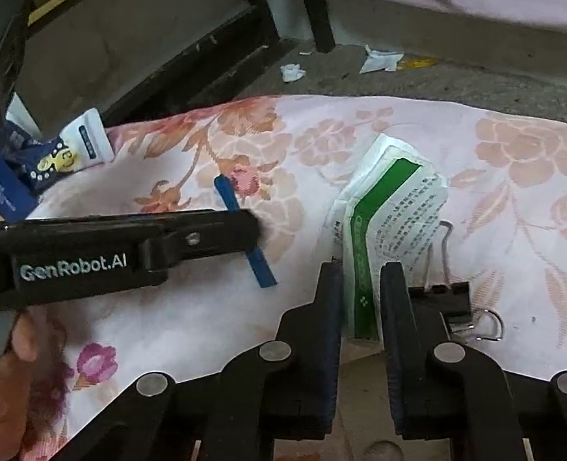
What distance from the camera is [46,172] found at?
0.868 ft

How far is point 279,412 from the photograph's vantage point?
2.68 inches

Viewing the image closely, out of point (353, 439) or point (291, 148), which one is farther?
point (291, 148)

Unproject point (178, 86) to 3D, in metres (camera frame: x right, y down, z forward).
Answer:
(-0.361, -0.459, 1.235)

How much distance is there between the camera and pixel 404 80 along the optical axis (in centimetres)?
101.5

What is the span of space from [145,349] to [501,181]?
17.0 cm

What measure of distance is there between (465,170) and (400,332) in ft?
0.351

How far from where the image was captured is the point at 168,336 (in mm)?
167

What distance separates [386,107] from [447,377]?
0.565 feet

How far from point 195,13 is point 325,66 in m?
0.494

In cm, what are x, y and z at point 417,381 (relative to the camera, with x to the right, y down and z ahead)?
(2.5, 3.1, 7.3)

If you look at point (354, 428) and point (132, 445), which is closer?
point (132, 445)

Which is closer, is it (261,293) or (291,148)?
(261,293)

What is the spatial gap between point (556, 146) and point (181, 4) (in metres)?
1.306

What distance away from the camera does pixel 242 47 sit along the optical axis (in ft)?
4.397

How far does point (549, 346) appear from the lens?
11.2cm

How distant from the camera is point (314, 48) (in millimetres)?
1277

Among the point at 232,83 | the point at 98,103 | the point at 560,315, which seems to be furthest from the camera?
the point at 232,83

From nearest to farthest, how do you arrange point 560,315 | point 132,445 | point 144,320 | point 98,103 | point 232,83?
point 132,445
point 560,315
point 144,320
point 98,103
point 232,83

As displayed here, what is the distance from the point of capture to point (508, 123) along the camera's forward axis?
16.6cm

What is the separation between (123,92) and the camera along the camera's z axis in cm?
115.4

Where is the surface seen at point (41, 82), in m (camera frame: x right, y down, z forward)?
(-0.714, -0.380, 0.940)

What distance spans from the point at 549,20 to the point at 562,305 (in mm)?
800
